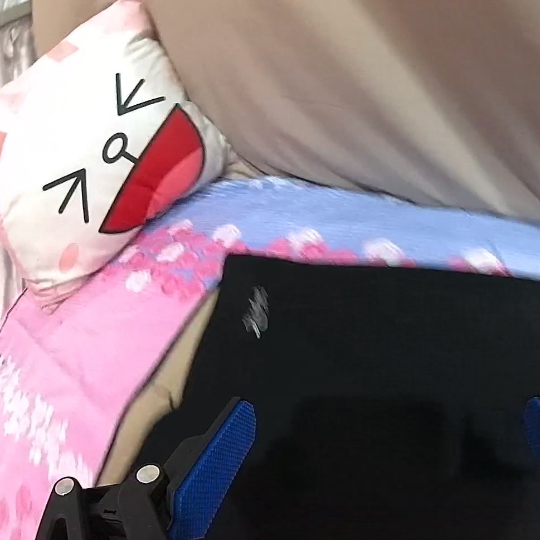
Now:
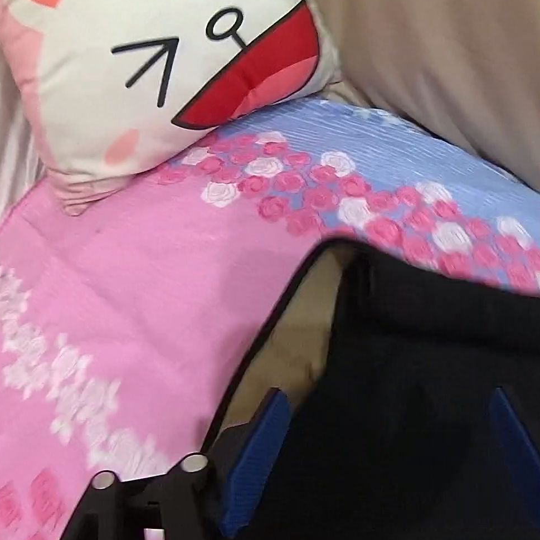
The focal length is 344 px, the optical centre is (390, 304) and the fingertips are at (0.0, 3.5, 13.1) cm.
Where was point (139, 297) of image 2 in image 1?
[83, 364]
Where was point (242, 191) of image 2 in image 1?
[152, 276]
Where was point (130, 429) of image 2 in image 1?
[70, 451]
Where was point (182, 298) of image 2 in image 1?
[107, 361]
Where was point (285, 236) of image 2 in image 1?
[177, 305]
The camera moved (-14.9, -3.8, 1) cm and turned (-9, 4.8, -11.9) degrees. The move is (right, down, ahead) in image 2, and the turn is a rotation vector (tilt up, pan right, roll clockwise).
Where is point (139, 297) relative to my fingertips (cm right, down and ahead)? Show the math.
Match in image 1: (83, 364)
Lens distortion: too large to triangulate
Depth by eye ~ 20.6 cm
Right of the camera ~ -18.7 cm
Down from the camera ~ -0.5 cm
Offset = (right, down, depth) - fingertips = (-18.7, -0.5, 20.6) - (0.0, 3.5, 13.1) = (-18.7, -4.0, 7.5) cm
Between the fingers? no
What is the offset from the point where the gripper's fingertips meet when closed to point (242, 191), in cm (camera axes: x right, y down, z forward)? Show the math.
Match in image 1: (152, 276)
Lens distortion: too large to triangulate
Depth by eye ~ 28.8 cm
Right of the camera ~ -13.8 cm
Down from the camera ~ -10.6 cm
Offset = (right, down, depth) - fingertips = (-13.8, -10.6, 28.8) - (0.0, 3.5, 13.1) = (-13.8, -14.1, 15.7) cm
Between the fingers? no
